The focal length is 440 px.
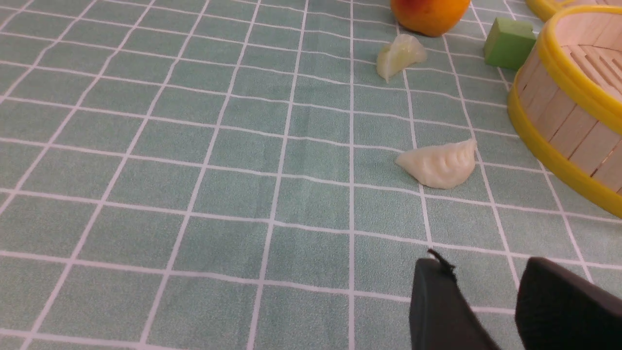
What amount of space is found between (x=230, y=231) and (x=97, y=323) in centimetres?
7.7

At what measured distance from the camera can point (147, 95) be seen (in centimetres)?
31.6

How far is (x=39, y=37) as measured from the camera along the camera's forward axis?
347 millimetres

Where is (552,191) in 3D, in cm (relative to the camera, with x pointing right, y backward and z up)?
(16.4, -30.4, -0.8)

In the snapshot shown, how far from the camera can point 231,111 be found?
0.317 metres

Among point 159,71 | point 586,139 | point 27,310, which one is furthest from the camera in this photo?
point 159,71

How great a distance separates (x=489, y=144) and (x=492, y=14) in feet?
0.809

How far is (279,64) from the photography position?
14.47 inches

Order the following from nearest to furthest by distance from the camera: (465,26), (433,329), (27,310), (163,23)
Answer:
1. (433,329)
2. (27,310)
3. (163,23)
4. (465,26)

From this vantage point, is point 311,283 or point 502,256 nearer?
point 311,283

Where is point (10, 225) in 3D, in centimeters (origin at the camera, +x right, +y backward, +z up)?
(-15.6, -22.6, -2.3)

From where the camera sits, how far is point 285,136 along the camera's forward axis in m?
0.306

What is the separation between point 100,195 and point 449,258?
0.659ft

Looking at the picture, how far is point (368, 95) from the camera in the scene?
35.5cm

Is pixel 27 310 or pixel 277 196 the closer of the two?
pixel 27 310

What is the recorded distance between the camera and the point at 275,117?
31.9cm

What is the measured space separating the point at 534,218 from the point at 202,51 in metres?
0.281

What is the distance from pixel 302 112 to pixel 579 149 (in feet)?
0.634

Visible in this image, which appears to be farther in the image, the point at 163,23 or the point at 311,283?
the point at 163,23

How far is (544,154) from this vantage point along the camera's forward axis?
32.3cm

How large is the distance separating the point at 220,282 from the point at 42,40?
26.3 centimetres

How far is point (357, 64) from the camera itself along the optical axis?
386mm

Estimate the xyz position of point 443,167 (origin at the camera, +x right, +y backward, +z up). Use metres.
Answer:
(0.086, -0.291, 0.009)
